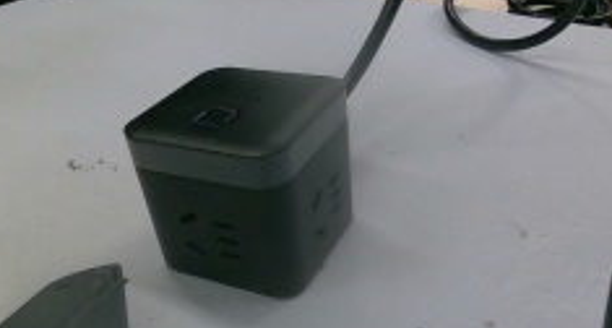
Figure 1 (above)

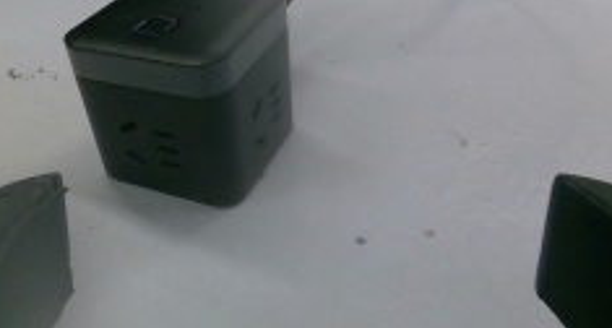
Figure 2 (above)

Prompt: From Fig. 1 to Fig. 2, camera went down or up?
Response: down

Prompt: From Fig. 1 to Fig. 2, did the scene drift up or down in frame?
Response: up

